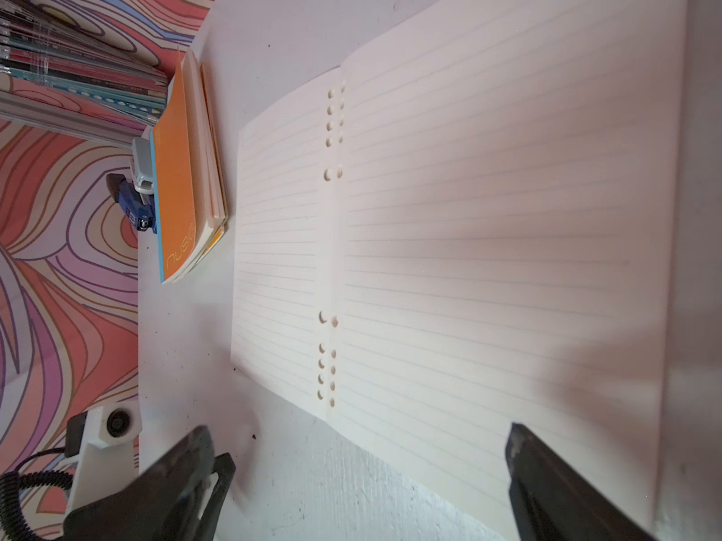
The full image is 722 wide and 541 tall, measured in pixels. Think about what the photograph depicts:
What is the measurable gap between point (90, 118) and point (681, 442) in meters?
0.924

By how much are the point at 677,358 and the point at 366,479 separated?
152mm

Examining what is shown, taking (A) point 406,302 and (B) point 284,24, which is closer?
(A) point 406,302

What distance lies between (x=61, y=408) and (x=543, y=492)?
0.833 m

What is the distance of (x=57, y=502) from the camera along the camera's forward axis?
57.5 cm

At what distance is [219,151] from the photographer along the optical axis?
1.100ft

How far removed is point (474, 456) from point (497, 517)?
2.2 centimetres

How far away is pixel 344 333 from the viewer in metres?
0.186

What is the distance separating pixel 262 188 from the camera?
26.2 cm

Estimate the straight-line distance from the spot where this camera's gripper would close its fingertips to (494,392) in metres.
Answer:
0.060

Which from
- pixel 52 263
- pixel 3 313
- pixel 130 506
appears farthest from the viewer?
pixel 52 263

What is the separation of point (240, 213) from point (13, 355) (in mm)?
611

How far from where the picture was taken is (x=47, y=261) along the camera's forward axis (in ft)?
1.948

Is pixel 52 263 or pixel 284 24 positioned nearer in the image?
pixel 284 24

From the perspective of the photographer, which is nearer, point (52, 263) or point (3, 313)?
point (3, 313)

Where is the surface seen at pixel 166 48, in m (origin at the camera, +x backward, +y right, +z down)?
(-0.471, -0.301, -0.321)

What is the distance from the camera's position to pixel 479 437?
0.418 feet

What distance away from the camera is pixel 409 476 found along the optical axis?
0.151 m

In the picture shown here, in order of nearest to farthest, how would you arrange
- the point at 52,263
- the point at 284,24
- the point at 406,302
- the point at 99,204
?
the point at 406,302, the point at 284,24, the point at 52,263, the point at 99,204

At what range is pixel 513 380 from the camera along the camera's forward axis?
11.8cm

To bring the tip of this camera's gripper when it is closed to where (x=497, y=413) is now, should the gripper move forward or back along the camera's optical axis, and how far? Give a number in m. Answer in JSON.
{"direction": "forward", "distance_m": 0.027}

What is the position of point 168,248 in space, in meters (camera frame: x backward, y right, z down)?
(-0.372, -0.235, -0.025)

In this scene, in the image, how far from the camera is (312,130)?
0.213 m

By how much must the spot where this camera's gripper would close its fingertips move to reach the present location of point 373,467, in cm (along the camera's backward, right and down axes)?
(-7.5, 0.6, 5.3)

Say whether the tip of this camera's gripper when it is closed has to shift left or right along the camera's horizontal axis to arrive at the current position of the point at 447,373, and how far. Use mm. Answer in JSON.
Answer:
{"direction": "right", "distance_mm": 38}

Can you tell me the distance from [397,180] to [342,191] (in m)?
0.043

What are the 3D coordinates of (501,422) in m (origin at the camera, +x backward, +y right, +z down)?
(-0.121, 0.057, 0.057)
